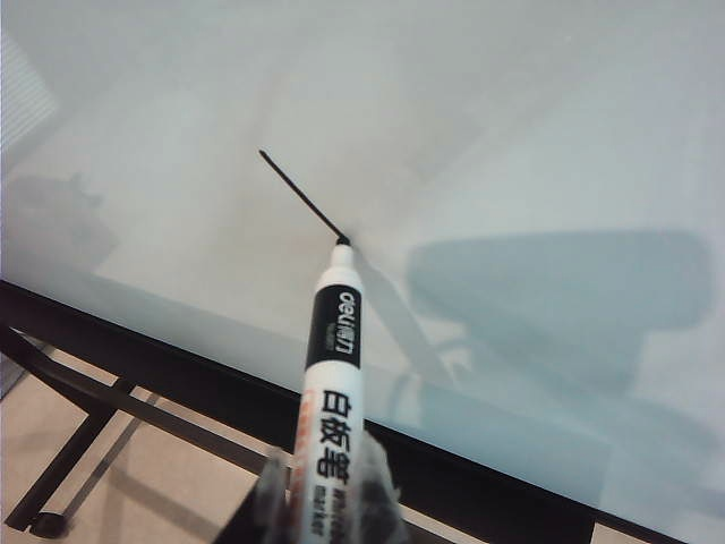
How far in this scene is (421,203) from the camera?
14.4 centimetres

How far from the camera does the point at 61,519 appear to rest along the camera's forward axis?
1177mm

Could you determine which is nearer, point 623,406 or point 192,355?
point 623,406

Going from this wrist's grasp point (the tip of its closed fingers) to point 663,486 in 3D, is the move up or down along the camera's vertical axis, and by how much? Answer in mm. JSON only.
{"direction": "down", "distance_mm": 50}

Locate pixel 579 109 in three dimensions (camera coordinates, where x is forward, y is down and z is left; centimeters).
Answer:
(10.2, -3.2, -4.1)

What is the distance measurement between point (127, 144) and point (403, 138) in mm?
121

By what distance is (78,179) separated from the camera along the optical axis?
0.24 meters

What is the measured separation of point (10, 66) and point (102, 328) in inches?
11.84

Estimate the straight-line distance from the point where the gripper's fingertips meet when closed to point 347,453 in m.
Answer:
0.008

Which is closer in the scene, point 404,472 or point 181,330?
point 404,472

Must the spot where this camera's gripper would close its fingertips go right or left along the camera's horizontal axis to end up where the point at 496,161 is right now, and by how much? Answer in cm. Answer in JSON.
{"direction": "right", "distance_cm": 3.9}

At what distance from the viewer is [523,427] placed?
0.739ft

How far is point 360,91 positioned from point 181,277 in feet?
0.62

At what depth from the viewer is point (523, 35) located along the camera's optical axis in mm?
96

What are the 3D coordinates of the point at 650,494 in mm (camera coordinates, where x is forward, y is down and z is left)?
(219, 95, -119)

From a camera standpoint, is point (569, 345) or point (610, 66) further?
point (569, 345)

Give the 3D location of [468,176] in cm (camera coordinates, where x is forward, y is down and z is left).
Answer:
(12.9, -2.4, -2.5)

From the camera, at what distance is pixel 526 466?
258 millimetres

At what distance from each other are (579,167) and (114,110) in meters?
0.15

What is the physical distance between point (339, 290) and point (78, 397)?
53.52 inches

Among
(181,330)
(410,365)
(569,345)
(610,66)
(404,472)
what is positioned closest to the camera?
(610,66)

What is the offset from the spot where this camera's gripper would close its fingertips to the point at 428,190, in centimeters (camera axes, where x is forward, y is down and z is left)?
(4.3, -5.9, -2.5)

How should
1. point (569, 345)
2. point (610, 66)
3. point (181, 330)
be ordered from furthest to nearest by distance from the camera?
1. point (181, 330)
2. point (569, 345)
3. point (610, 66)

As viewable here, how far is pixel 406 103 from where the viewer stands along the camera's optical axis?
12.0 centimetres

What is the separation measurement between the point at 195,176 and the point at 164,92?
0.118 ft

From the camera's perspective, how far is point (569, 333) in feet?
0.52

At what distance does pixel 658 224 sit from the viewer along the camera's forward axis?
114 millimetres
